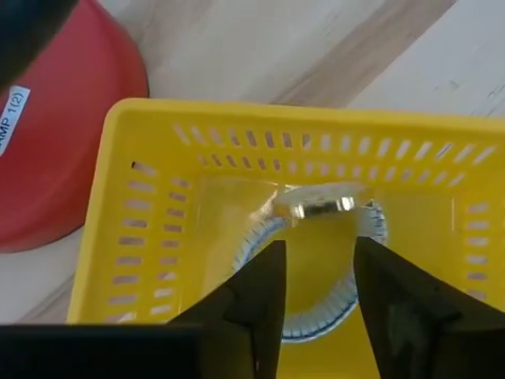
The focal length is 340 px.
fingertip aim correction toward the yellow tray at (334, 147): 0.5 centimeters right; 2.8 centimeters up
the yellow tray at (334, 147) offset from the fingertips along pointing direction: 2.6 centimeters
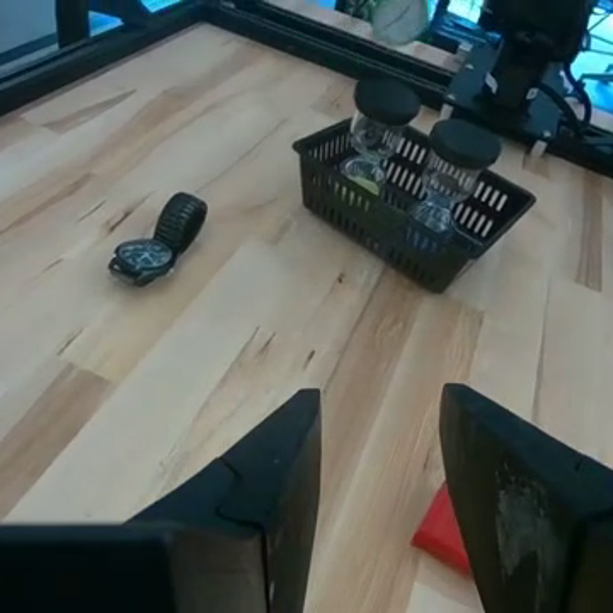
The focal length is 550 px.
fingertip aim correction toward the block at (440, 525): 3.9 centimeters right; 12.8 centimeters down
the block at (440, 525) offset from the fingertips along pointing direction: 11.4 centimeters
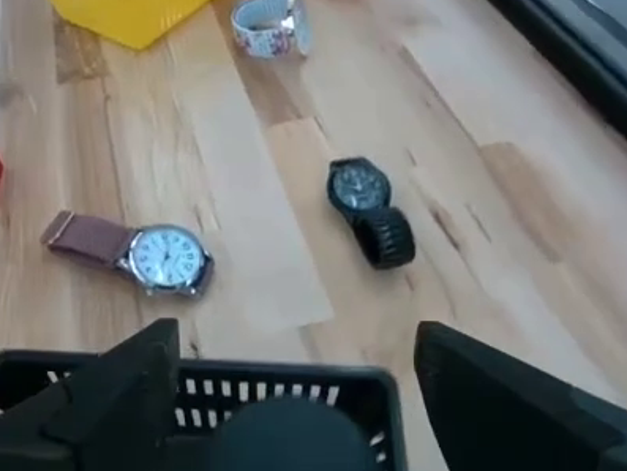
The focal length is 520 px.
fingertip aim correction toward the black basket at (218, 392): 2.3 centimeters left; 6.6 centimeters down
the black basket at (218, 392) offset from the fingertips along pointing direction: 7.3 centimeters
